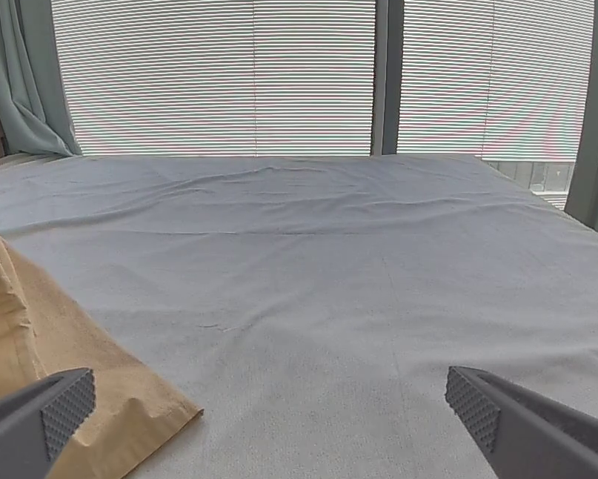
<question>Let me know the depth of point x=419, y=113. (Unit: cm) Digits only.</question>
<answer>141.5</answer>
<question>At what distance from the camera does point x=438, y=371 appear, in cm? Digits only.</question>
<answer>45.6</answer>
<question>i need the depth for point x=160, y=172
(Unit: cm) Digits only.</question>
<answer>118.7</answer>
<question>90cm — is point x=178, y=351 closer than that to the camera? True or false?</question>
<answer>true</answer>
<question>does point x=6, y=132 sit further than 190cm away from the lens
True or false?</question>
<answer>false</answer>
